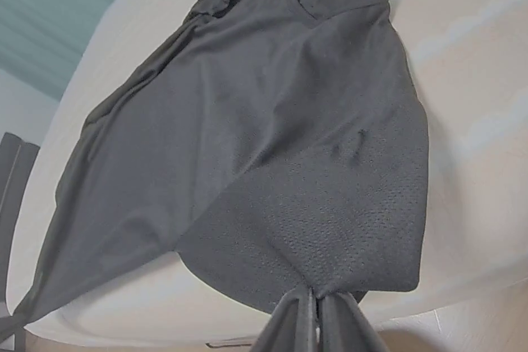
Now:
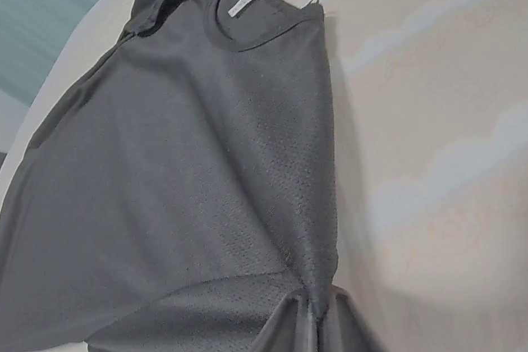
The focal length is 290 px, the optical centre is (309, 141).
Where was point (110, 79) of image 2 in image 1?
[188, 55]
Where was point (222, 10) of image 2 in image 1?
out of view
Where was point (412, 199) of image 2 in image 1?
[501, 123]
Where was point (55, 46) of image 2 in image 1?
[79, 36]
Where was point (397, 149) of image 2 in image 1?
[487, 93]
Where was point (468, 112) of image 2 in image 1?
out of view
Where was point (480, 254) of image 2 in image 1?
out of view
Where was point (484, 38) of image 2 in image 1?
out of view
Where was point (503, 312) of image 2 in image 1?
out of view
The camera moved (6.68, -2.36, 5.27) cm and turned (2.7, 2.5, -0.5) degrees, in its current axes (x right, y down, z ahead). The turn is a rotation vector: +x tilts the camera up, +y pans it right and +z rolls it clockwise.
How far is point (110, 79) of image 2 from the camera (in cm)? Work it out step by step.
Same point in image 1: (188, 55)
Lens distortion: too large to triangulate
Depth by eye: about 31.0 cm
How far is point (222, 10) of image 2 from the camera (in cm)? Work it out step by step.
Same point in image 1: out of view, so can't triangulate
Depth by eye: about 23.9 cm
